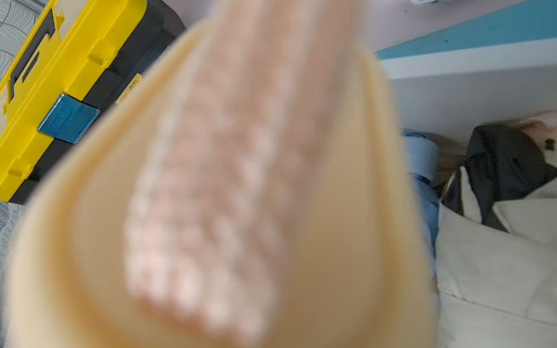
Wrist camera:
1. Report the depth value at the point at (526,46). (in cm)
17.8 cm.
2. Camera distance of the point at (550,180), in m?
Depth: 0.204 m.
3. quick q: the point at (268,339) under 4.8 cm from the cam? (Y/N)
N
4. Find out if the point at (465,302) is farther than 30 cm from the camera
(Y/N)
N
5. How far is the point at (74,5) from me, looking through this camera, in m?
Roughly 0.385 m.
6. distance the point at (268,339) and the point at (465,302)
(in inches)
It's about 6.8 in.
